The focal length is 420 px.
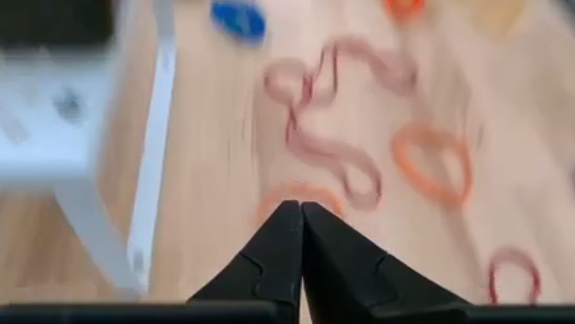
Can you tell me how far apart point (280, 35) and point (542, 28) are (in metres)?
0.271

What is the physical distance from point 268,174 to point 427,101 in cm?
15.4

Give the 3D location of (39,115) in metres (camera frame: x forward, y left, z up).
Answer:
(0.131, 0.080, 0.015)

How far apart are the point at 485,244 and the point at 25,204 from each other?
0.296 metres

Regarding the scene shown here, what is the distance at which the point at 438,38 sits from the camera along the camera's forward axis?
0.405 m

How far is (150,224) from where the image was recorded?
259mm

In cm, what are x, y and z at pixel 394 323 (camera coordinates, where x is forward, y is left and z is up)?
(5.0, -1.2, -1.8)

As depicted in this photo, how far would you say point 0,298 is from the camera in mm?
224

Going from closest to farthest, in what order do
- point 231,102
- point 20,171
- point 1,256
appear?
1. point 20,171
2. point 1,256
3. point 231,102

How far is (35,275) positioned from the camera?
9.19 inches

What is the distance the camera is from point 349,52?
1.237 feet

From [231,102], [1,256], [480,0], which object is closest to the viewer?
[1,256]

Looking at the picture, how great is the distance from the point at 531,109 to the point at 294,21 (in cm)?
21.8

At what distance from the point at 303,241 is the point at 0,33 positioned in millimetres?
125

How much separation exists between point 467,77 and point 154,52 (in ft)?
0.891

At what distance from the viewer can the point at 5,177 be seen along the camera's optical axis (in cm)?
12.5

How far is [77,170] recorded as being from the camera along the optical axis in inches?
4.96

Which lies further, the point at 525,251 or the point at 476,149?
the point at 476,149

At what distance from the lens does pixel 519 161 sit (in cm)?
32.8

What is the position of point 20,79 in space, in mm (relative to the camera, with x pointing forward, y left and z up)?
(138, 91, 28)

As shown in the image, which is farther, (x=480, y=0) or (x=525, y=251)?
(x=480, y=0)

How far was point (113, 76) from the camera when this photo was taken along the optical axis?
0.148 m

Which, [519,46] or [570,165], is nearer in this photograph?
[570,165]
